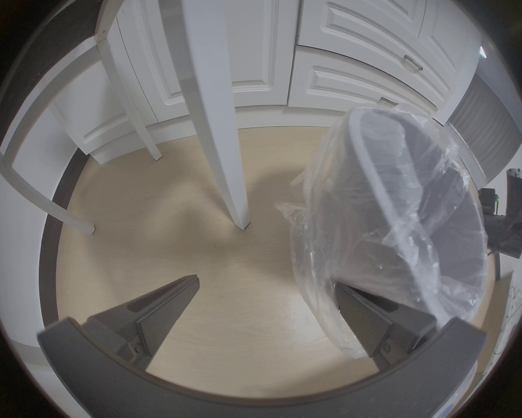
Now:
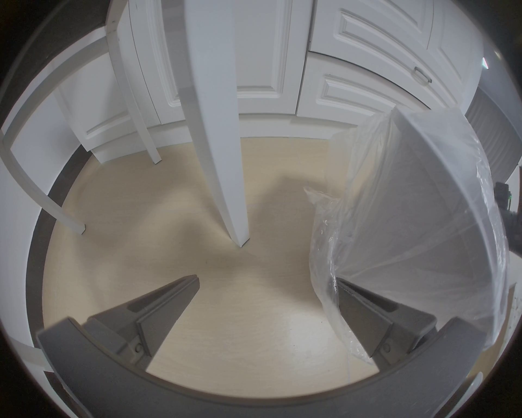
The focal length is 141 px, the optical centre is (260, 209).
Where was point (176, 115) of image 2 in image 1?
[172, 113]
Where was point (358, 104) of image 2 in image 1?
[348, 92]
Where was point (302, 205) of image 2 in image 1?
[295, 190]
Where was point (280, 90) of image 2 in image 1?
[271, 83]
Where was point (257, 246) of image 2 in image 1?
[257, 229]
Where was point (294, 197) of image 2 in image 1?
[288, 183]
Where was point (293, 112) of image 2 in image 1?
[284, 103]
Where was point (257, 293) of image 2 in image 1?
[260, 269]
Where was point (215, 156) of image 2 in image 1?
[223, 159]
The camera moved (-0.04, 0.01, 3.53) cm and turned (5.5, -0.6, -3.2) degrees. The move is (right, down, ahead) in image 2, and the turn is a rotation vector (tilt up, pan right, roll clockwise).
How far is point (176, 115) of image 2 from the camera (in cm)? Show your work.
In image 1: (172, 113)
Lens distortion: too large to triangulate
Depth by eye: about 31.7 cm
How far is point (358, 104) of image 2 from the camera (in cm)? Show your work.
In image 1: (348, 92)
Lens distortion: too large to triangulate
Depth by eye: about 31.5 cm
